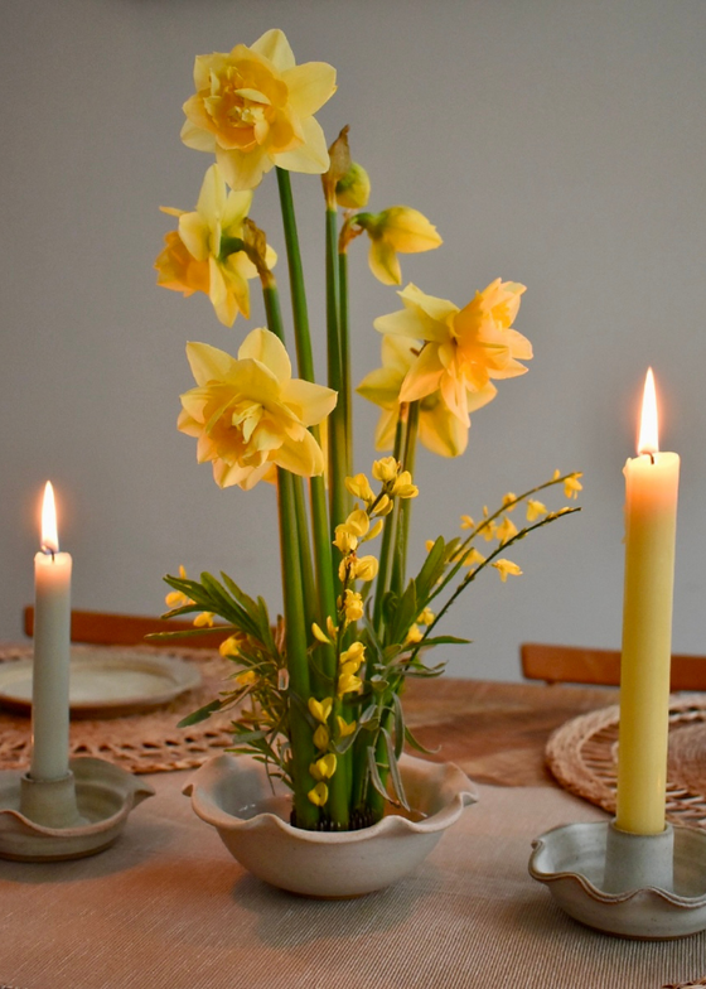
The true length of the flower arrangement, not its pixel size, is 39.6 cm.
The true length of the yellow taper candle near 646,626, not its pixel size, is 21.4 cm.
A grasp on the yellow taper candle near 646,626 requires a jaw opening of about 2.1 cm.
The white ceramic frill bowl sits 72.3 cm from the camera.
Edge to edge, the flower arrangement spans 18.8 cm.
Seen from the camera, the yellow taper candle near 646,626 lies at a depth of 71.4 cm.
